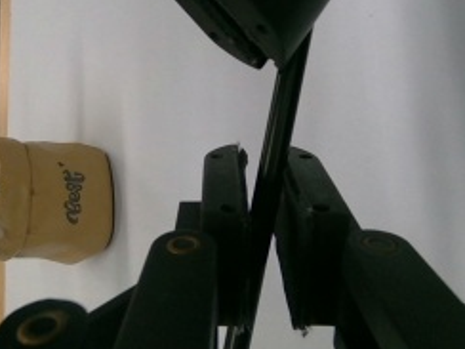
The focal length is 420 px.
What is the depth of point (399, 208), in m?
0.155
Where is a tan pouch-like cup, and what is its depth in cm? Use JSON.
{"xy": [50, 201], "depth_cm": 25.1}
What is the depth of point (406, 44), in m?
0.157
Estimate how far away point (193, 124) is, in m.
0.237
